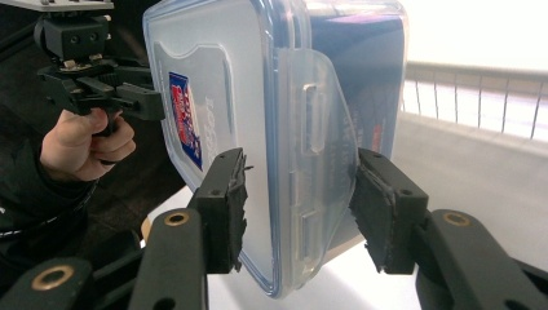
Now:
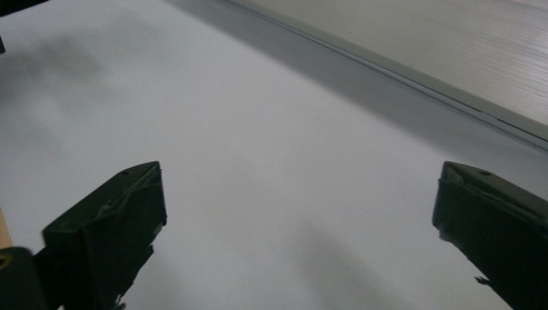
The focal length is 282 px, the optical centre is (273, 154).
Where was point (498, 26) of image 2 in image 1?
out of view
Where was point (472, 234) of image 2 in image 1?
on the gripper
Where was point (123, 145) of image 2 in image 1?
out of view
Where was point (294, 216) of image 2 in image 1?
out of view
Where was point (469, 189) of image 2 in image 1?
on the gripper
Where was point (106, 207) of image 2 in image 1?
on the gripper
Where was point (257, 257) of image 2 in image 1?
out of view
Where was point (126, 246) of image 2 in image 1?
on the gripper
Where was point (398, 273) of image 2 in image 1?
out of view
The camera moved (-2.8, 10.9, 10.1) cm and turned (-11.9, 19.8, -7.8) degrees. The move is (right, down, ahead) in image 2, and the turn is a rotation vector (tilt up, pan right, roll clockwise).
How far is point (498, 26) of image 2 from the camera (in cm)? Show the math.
Same point in image 1: out of view, so can't triangulate
Depth by eye ≈ 22.4 cm
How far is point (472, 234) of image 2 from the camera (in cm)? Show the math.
Same point in image 1: it moves with the camera, so can't triangulate
Depth by eye ≈ 7.5 cm
